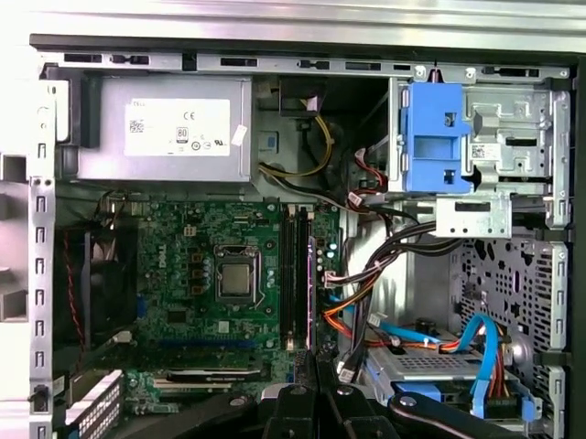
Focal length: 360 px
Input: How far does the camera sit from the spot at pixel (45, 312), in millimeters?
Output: about 255 mm
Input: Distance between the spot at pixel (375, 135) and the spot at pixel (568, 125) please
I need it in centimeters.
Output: about 14.8 cm
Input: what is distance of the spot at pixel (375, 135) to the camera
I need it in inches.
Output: about 13.3 in
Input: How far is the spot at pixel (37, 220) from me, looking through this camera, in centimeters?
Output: about 25.5 cm
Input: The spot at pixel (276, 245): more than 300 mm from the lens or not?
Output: yes
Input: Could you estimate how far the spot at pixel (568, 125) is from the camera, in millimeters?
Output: about 275 mm
